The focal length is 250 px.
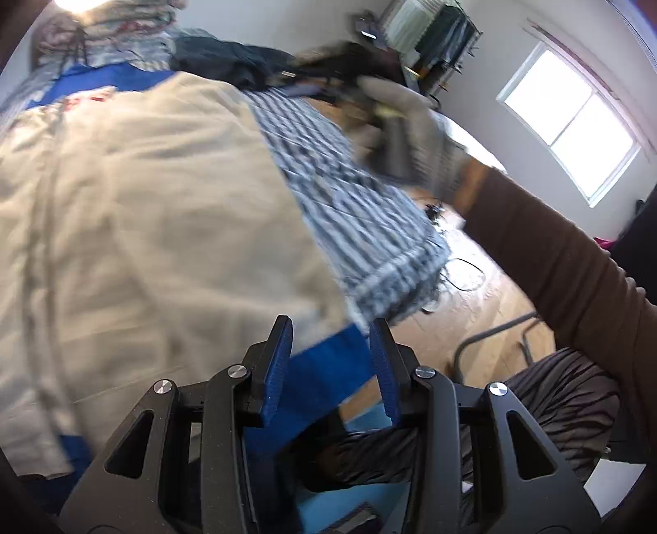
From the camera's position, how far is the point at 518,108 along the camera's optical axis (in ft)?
6.868

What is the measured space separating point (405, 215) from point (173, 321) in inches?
14.16

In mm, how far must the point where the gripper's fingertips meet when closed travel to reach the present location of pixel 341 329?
85

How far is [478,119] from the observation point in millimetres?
2415

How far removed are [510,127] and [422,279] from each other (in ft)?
10.767

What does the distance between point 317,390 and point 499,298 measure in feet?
4.245

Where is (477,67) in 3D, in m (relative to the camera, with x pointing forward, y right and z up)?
(2.049, 1.861, 2.408)

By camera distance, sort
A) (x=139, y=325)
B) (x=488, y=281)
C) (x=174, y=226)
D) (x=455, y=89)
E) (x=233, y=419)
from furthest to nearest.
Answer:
(x=455, y=89) > (x=488, y=281) > (x=174, y=226) > (x=139, y=325) > (x=233, y=419)

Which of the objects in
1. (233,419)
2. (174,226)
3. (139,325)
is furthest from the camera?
(174,226)

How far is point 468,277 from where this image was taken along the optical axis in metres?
1.053

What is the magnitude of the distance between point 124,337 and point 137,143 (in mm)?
253

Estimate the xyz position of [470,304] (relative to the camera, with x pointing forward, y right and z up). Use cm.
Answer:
(94.6, 60.1, -19.1)

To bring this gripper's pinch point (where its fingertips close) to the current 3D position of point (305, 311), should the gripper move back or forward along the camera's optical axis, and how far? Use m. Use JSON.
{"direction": "forward", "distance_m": 0.074}

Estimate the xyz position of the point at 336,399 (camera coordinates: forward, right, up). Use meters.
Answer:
(0.186, 0.006, -0.115)

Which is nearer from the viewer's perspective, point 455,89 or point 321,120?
point 321,120

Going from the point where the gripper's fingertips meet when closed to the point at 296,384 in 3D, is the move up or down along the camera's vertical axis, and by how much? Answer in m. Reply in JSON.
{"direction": "down", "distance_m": 0.061}

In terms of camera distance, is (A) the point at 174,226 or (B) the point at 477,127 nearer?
(A) the point at 174,226

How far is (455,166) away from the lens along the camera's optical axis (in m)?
0.225

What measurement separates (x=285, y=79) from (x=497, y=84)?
3418 mm

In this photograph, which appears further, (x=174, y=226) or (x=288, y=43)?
(x=288, y=43)

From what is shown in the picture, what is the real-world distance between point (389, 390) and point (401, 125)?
0.744 feet

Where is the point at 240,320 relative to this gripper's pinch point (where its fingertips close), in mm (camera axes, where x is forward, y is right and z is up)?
(50, -67, -11)

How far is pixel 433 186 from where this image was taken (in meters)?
0.240

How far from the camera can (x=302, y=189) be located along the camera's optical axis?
31.6 centimetres

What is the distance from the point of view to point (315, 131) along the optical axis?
43.3 centimetres

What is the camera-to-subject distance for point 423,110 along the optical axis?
201 millimetres

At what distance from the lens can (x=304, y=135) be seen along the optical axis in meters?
0.406
